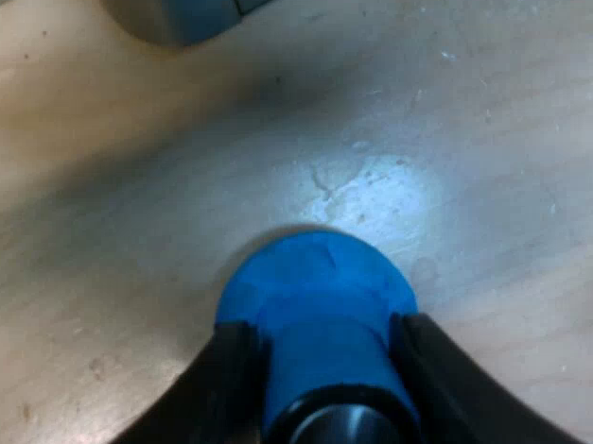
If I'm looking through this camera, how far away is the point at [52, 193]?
Roughly 141 mm.
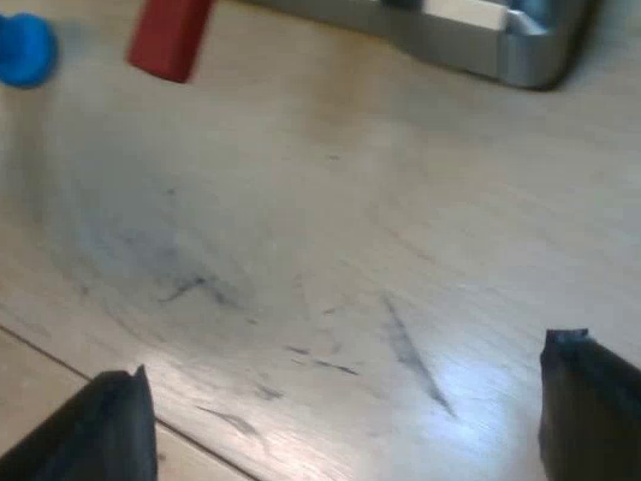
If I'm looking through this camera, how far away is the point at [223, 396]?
Roughly 407 mm.
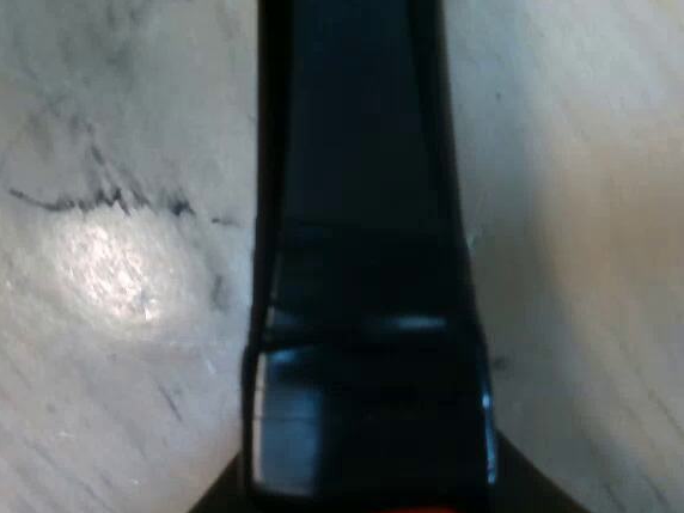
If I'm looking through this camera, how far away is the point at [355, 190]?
Roughly 76 mm.
